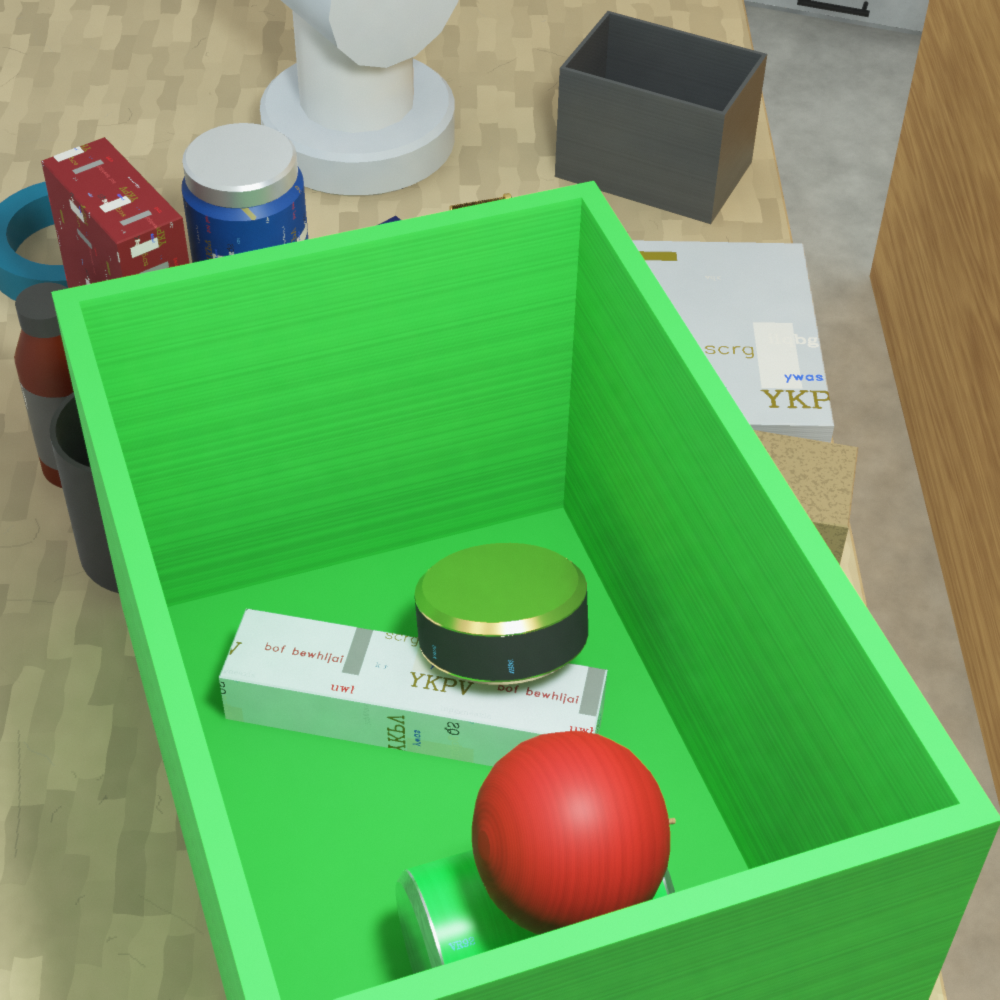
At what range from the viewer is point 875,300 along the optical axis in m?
2.395

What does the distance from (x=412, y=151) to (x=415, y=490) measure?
32.8cm

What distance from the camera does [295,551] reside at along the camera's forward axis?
94.2 cm

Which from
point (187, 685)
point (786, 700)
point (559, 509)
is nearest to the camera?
point (187, 685)

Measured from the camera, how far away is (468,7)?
1356 mm

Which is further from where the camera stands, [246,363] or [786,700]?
[246,363]

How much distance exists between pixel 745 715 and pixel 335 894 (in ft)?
0.688

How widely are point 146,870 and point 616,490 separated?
296 millimetres

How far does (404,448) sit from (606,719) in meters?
0.175

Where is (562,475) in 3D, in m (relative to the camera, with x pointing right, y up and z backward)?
(0.035, 0.014, -0.973)

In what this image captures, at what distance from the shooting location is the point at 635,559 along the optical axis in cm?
88.8

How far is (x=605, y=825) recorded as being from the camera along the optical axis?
2.209 feet

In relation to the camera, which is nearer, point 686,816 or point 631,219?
point 686,816

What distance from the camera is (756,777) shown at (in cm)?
79.3

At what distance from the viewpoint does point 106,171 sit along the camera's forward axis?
0.944m

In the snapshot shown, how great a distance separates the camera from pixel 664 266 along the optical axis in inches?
41.06

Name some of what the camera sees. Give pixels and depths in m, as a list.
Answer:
- can [502, 613]: 0.834 m

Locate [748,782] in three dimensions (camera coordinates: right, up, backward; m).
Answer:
(0.114, -0.130, -0.805)
